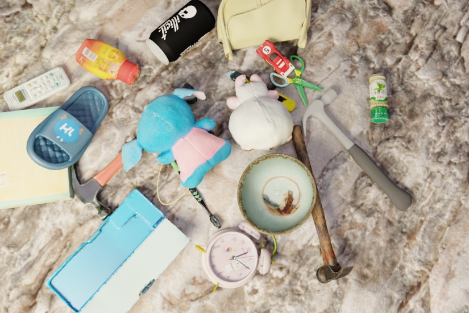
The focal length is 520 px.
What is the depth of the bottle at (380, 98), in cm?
118.9
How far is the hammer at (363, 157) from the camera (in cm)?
115.1
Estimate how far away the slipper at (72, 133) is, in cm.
105.2
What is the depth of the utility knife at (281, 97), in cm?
117.4
